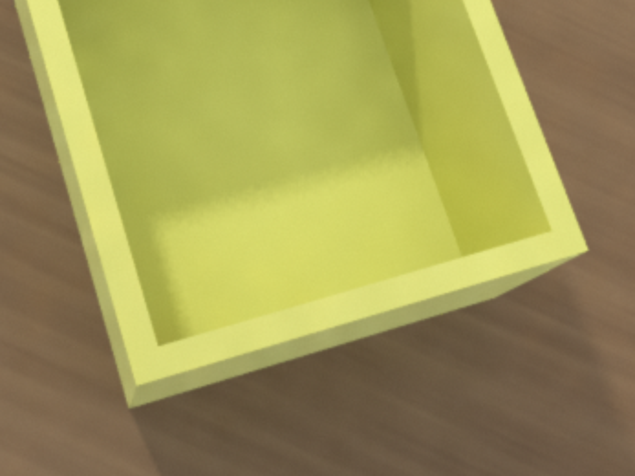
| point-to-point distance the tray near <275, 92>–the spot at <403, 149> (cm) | 3.1 |
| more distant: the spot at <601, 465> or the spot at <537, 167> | spot at <601, 465> |
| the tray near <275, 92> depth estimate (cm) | 23.1 |
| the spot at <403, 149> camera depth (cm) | 23.4 |
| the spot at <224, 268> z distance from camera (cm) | 22.0 |
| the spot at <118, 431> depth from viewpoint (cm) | 21.1 |
